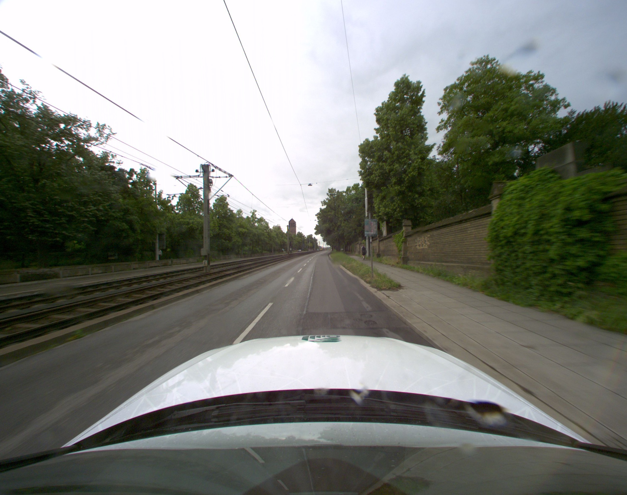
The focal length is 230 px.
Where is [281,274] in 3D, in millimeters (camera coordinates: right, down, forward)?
(-2368, 1825, 15415)

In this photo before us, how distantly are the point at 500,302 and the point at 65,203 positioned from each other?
2989 cm

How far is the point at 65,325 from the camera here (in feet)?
16.9

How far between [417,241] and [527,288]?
26.2 feet

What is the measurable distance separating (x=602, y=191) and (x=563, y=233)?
0.87 metres

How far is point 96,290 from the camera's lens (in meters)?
9.47

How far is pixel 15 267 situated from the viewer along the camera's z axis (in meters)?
19.8

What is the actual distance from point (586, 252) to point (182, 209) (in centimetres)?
4343

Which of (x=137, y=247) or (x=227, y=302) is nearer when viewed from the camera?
(x=227, y=302)

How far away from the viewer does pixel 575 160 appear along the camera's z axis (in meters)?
5.05

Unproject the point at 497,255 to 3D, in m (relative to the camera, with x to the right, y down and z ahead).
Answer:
(4.82, 0.24, 6.30)

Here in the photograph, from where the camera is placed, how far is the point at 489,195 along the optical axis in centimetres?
683

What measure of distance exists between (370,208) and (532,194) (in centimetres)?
2549

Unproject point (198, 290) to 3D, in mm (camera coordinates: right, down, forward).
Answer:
(-4529, 1667, 8939)

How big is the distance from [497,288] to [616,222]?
8.78 feet

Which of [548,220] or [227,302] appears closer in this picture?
[548,220]

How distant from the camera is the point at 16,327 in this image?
5.35 meters

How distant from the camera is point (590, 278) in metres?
4.34

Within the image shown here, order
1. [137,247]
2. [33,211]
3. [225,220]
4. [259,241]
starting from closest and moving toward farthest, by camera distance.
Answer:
[33,211]
[137,247]
[225,220]
[259,241]

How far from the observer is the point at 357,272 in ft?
42.2

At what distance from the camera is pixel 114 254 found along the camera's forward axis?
94.6ft

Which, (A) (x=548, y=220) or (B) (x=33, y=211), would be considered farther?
(B) (x=33, y=211)

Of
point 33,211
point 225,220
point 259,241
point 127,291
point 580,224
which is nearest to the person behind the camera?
point 580,224
